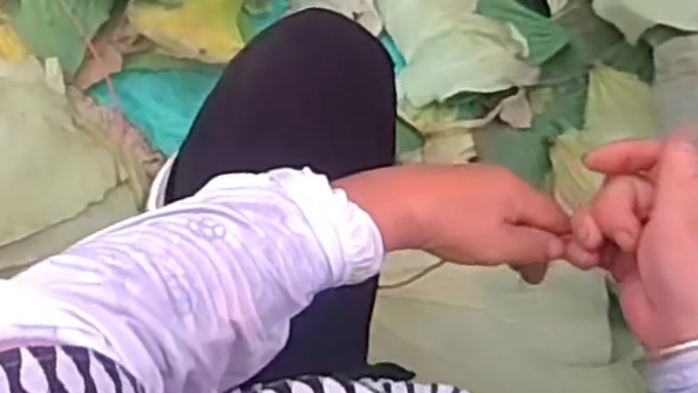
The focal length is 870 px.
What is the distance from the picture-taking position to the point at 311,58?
1.922ft

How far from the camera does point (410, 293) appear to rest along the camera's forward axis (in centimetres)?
84.9

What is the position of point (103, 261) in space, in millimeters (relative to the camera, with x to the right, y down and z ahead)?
(-106, 29, 369)

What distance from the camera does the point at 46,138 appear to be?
94.1 centimetres

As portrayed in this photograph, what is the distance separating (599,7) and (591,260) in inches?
22.70

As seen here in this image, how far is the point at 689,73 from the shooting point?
0.943 m

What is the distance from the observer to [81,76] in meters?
0.993

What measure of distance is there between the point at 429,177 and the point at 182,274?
175mm

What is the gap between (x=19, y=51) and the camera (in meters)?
1.002

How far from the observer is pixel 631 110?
3.359ft

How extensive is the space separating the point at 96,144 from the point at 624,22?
585 millimetres

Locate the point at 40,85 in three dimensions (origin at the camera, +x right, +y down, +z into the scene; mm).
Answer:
(-358, -128, 969)

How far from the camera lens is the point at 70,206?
0.895 meters

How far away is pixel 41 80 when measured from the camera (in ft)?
3.192

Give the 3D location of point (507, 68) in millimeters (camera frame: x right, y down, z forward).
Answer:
(181, -152, 1066)

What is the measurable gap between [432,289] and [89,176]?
37.5cm

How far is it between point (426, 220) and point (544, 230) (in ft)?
0.273
